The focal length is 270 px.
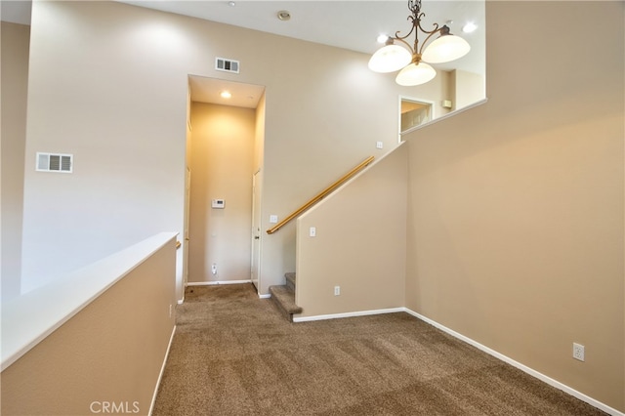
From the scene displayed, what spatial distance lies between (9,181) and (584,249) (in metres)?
7.10

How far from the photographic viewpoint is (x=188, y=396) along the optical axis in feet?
7.05

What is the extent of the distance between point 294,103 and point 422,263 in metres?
3.37

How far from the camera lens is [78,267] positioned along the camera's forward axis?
3.84 metres

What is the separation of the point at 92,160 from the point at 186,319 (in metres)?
2.67

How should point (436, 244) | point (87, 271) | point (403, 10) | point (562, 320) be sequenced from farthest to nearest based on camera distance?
point (403, 10), point (436, 244), point (562, 320), point (87, 271)

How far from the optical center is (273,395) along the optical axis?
85.7 inches

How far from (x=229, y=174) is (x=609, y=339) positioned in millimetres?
5447

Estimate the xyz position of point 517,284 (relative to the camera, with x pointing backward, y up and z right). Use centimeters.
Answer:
(-260, -74, 197)

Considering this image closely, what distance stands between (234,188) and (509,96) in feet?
15.0

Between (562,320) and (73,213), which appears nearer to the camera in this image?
(562,320)

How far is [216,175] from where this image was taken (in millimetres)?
5359

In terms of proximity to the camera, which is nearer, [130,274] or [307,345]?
[130,274]

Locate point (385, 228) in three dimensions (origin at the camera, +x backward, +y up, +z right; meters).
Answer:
(-3.97, -0.29, 1.07)

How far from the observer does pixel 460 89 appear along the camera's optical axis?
19.2 feet

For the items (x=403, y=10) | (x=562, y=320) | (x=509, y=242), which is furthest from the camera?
(x=403, y=10)

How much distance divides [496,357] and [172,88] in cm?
549

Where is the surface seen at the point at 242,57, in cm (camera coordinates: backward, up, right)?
(-453, 253, -117)

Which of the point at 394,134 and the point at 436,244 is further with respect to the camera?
the point at 394,134

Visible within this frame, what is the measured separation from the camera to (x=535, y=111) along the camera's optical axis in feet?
8.13

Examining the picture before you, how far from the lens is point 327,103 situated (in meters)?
4.97

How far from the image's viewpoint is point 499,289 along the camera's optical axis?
2.75 m

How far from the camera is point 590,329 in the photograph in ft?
6.86
